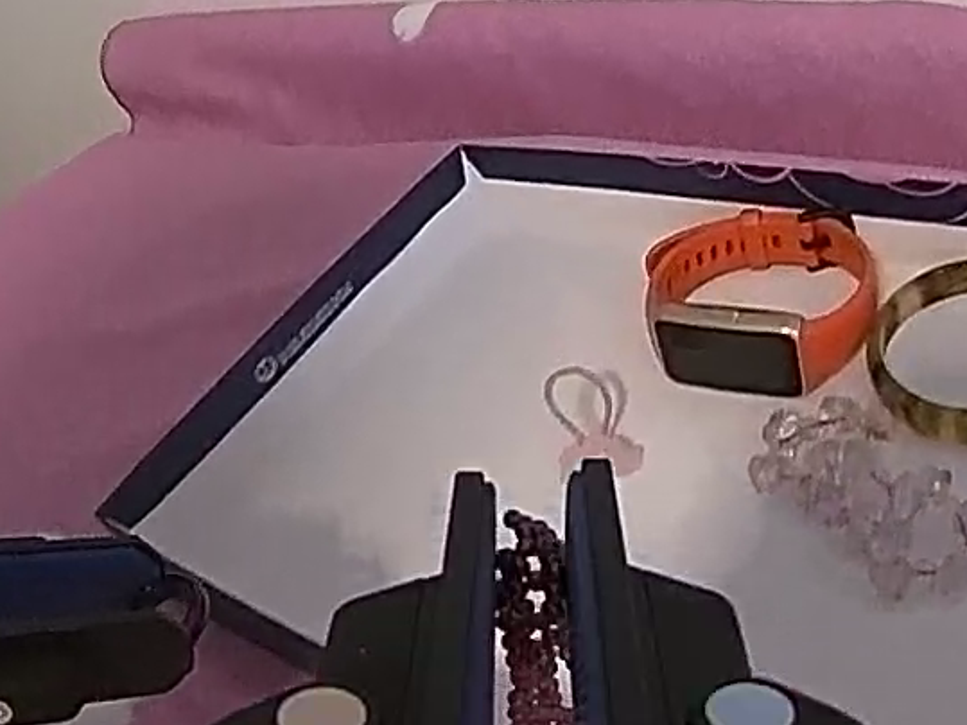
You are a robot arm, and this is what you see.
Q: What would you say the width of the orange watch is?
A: About 6.1 centimetres.
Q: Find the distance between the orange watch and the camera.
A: I'd estimate 28.3 centimetres.
